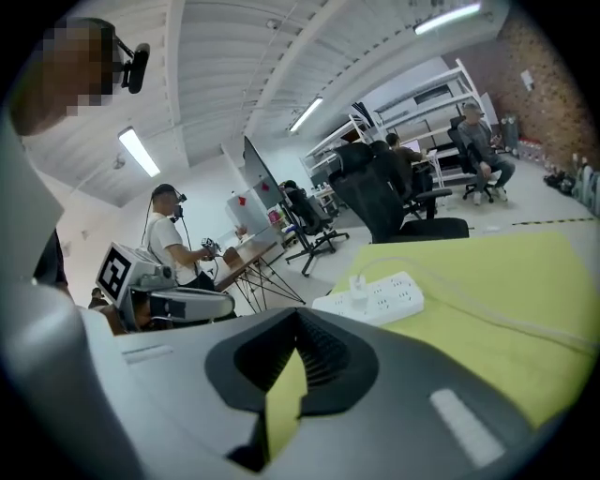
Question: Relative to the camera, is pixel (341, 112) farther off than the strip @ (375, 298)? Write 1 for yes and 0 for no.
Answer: 1

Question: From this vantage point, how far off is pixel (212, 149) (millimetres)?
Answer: ~2609 mm.

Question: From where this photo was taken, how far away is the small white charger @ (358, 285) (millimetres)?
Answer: ~226 mm.

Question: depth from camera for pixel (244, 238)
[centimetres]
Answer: ~211.4 cm.

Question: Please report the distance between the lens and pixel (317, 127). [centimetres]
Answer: ~352.1 cm.

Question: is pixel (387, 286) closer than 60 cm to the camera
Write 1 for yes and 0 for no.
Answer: 1

